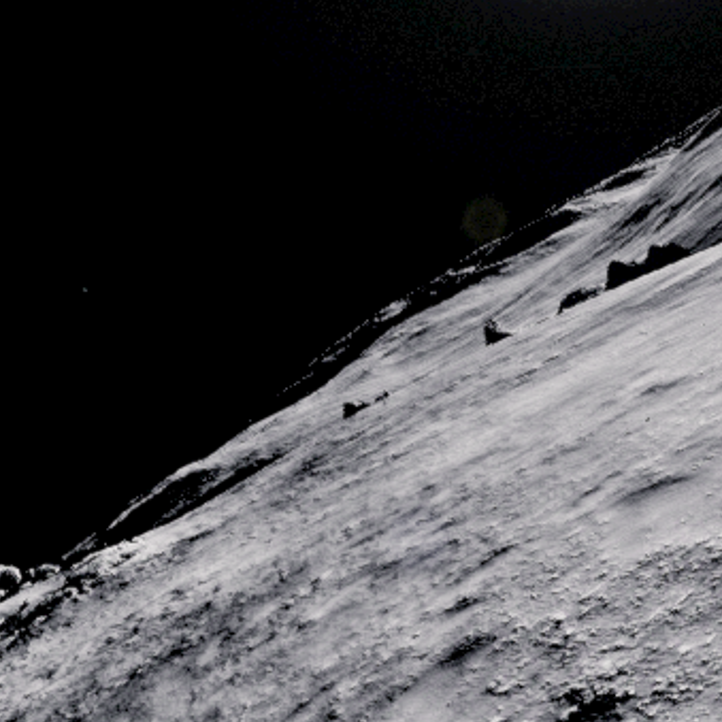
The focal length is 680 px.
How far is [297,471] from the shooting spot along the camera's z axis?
45.2 meters

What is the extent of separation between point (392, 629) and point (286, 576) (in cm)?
924

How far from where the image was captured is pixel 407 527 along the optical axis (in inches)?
519

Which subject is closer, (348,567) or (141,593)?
(348,567)

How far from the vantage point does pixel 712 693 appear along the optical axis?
3351 millimetres

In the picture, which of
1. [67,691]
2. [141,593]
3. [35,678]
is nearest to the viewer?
[67,691]

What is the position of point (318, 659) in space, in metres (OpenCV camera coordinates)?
(-0.51, 4.00, 9.28)

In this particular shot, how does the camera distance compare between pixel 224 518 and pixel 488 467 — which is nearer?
pixel 488 467

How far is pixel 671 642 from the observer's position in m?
3.98

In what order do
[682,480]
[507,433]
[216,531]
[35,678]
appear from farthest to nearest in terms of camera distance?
[216,531]
[35,678]
[507,433]
[682,480]

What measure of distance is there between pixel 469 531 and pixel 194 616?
13119 mm

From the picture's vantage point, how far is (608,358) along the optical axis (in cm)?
1616

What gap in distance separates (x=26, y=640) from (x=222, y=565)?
2319 centimetres

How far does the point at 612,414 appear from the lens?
10.7 metres

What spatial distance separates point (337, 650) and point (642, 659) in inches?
225

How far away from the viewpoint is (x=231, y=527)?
3943 cm

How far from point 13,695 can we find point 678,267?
3142 cm

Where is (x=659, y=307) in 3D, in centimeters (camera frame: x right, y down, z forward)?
(881, -152, 1901)

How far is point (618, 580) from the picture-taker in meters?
5.17

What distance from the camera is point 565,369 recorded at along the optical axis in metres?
18.9

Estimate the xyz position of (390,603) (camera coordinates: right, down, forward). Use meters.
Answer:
(0.46, 3.33, 9.34)

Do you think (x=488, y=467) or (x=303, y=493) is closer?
(x=488, y=467)

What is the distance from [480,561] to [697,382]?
4.07 metres
